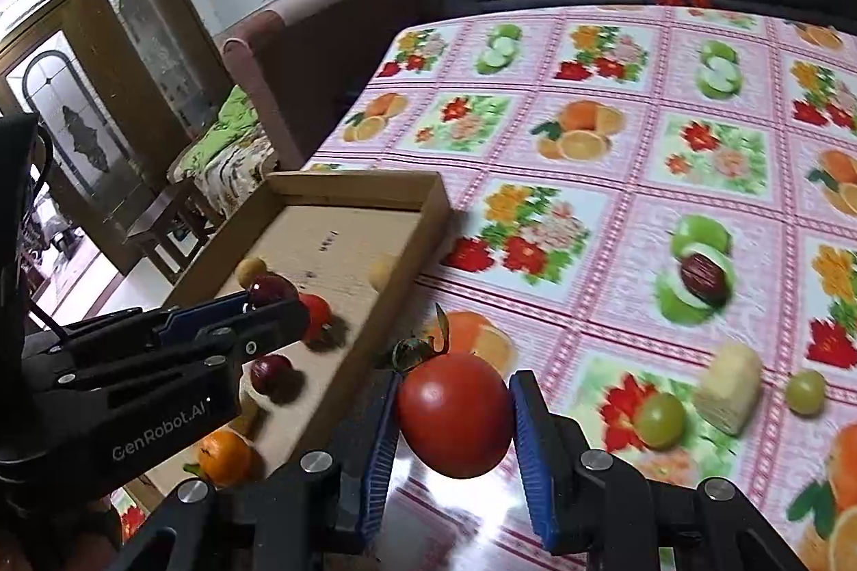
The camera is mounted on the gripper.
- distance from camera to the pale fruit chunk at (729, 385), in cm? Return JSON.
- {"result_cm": 15.1}
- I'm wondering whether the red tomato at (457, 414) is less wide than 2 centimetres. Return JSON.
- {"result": false}
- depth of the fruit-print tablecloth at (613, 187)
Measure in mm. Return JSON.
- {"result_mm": 290}
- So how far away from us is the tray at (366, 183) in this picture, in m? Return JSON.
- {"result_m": 0.340}
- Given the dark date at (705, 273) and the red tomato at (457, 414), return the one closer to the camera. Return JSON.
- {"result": "red tomato"}
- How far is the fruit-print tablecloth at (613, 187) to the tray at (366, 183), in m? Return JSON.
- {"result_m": 0.196}
